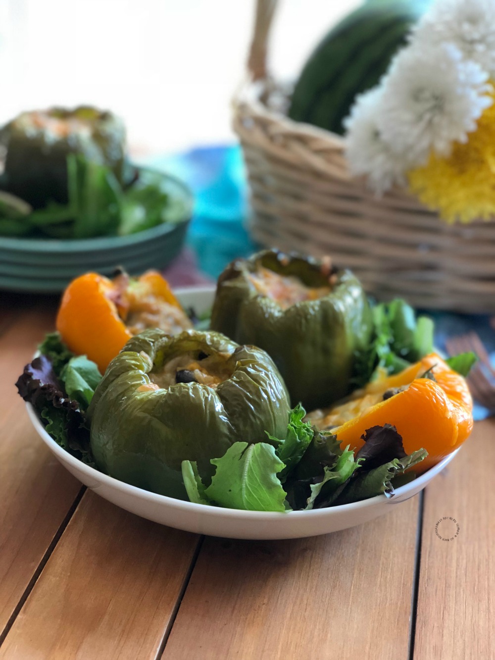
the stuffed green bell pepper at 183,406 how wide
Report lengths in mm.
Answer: ~97 millimeters.
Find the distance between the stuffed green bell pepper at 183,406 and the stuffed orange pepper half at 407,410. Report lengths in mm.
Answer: ~116 millimeters.
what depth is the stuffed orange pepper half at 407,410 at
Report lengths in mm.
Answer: ~563 millimeters.
